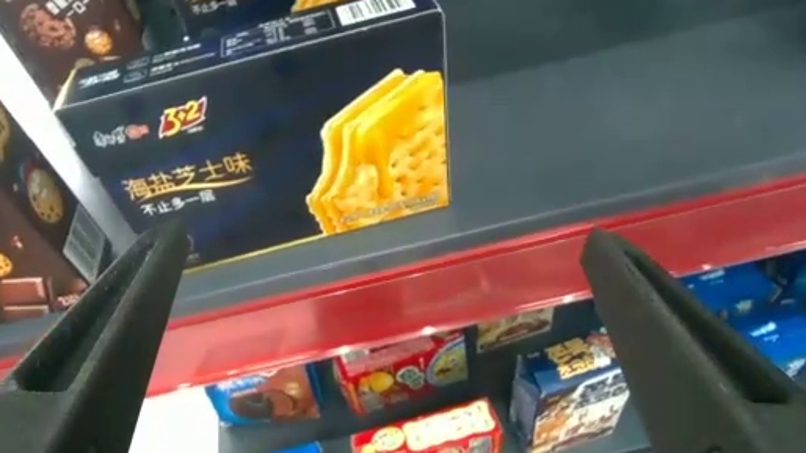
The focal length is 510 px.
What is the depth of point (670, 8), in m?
0.342
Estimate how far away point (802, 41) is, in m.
0.302
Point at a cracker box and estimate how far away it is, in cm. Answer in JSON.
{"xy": [261, 132], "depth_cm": 21.1}
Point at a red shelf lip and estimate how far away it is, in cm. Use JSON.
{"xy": [497, 279], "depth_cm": 24.9}
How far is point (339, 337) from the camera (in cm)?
25.7
